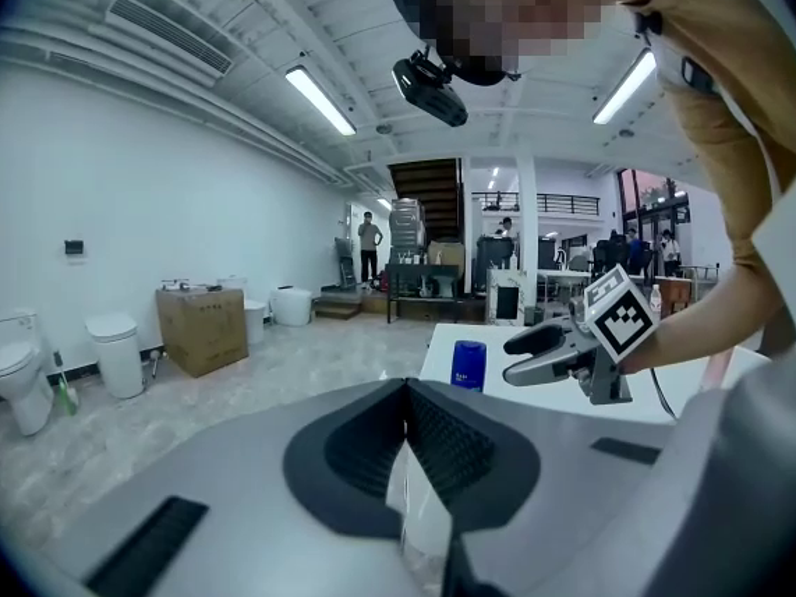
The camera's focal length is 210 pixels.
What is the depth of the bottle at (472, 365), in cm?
32.4
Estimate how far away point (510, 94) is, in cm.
167.8
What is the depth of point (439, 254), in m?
3.070
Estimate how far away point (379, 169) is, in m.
3.570
